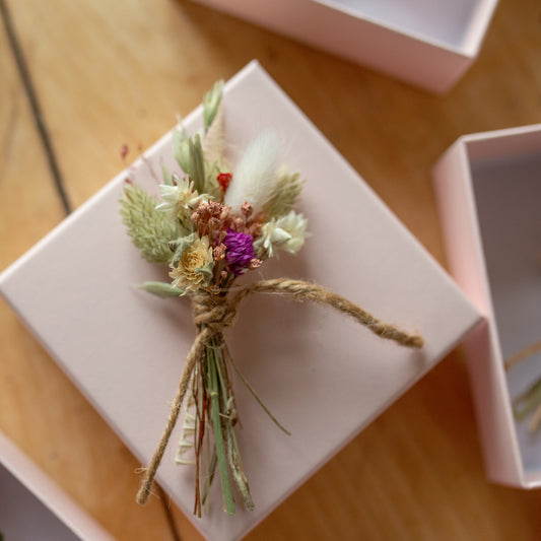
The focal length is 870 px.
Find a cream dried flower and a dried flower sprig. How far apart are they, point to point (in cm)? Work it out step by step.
Cream dried flower: pixel (255, 173), depth ≈ 22.6 cm
Dried flower sprig: pixel (209, 268), depth ≈ 21.2 cm
Gap across the image ≈ 2.7 cm
Depth gap = 22.6 - 21.2 = 1.4 cm
Distance = √(gap across the image² + depth gap²) = √(2.7² + 1.4²) = 3.0 cm
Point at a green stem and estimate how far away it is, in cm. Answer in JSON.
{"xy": [218, 431], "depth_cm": 22.8}
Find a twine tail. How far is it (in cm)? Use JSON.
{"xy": [334, 302], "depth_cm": 22.9}
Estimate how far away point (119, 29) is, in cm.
28.0
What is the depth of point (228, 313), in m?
0.23
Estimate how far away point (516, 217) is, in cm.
28.0
